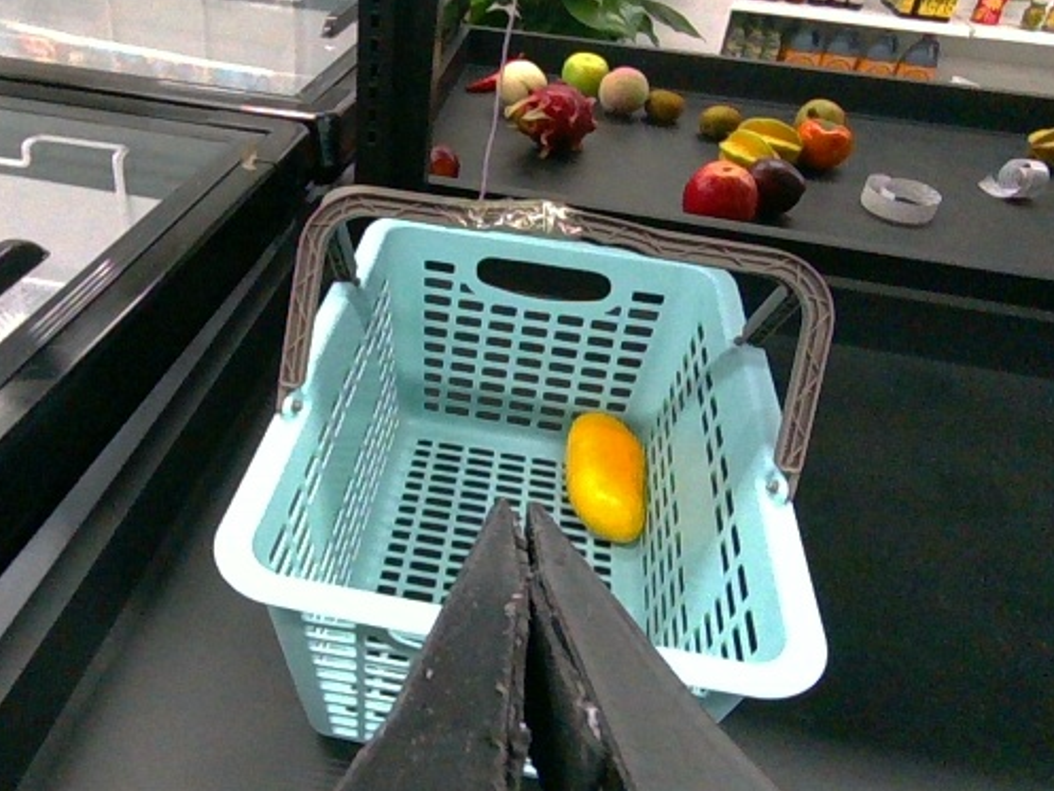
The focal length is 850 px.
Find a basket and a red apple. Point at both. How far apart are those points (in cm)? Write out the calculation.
Basket: at (476, 338), depth ~ 71.4 cm
Red apple: at (719, 189), depth ~ 114.1 cm
Gap across the image ~ 39.9 cm
Depth gap = 114.1 - 71.4 = 42.7 cm
Total distance = sqrt(gap across the image**2 + depth gap**2) = sqrt(39.9**2 + 42.7**2) = 58.4 cm
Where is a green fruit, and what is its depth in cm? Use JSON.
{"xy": [719, 119], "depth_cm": 143.3}
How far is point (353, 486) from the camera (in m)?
0.592
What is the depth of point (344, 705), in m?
0.469
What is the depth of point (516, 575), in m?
0.083
